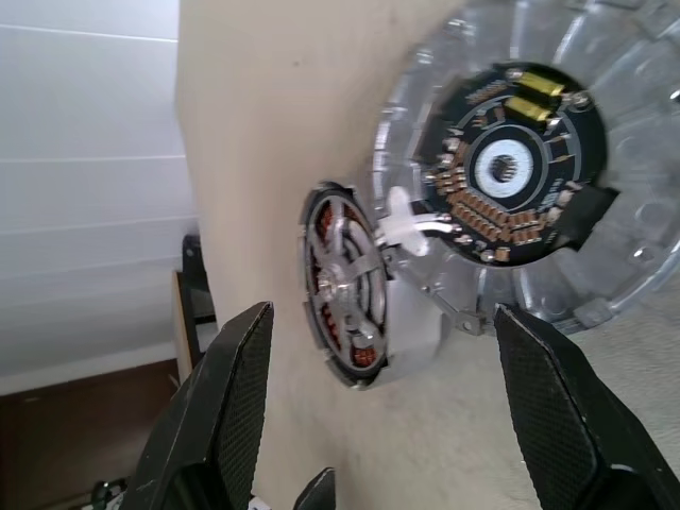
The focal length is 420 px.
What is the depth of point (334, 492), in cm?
26.7
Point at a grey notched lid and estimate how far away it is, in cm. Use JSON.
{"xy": [532, 159], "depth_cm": 10.8}
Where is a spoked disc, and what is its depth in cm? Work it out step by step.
Location: (343, 285)
Opposite edges: (340, 186), (351, 386)
Size in the image = √((351 - 340)² + (386 - 186)²) = 200 px
Actual size ≈ 9.4 cm
Distance = focal length · actual size / size in the image = 420 · 9.4 / 200 = 19.7 cm
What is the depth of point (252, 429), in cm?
8.2
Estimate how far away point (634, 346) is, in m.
0.10
